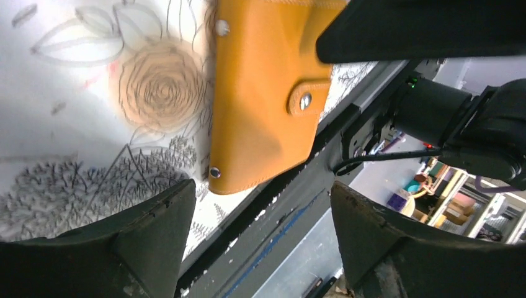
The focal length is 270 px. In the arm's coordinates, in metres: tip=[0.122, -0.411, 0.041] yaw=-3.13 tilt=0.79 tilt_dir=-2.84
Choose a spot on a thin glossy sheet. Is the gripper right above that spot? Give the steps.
Thin glossy sheet: at (106, 61)
Going straight down, the gripper lands at: (247, 175)
Error right in the picture ≈ -0.047 m
Error up in the picture ≈ 0.075 m
Picture right, in the arm's axes = (cos(yaw), sin(yaw)) = (cos(-3.13), sin(-3.13)) = (-1.000, -0.012)
Picture up, in the arm's axes = (-sin(yaw), cos(yaw)) = (0.012, -1.000)
Move = error right × picture right + error up × picture up = -0.047 × (-1.000, -0.012) + 0.075 × (0.012, -1.000) = (0.048, -0.074) m
Goal = tip + move = (0.122, -0.411) + (0.048, -0.074) = (0.170, -0.485) m
Length of the move = √(0.048² + (-0.074)²) = 0.088 m
Lined up (within 0.02 m)? 0.088 ≥ 0.02, so no
